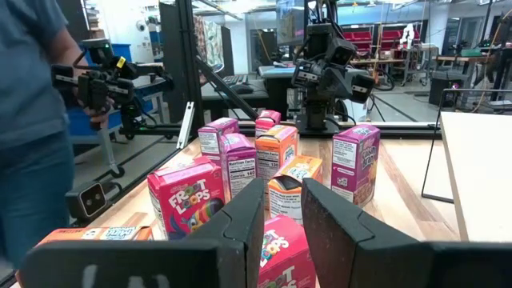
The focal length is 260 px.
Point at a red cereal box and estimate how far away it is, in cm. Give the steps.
Pixel: (189, 197)
Endpoints: (154, 209), (222, 187)
Size in pixels = √((222 - 154)² + (209 - 187)²) = 71 px
Physical size ≈ 7.9 cm
Distance from the camera = focal length × physical size / size in pixels = 260 × 7.9 / 71 = 28.9 cm
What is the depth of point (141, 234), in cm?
20.1
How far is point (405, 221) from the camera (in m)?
0.358
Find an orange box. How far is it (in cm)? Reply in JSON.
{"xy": [302, 168], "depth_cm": 29.8}
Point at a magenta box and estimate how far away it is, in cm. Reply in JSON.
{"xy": [356, 142], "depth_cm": 36.5}
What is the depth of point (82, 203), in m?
0.399
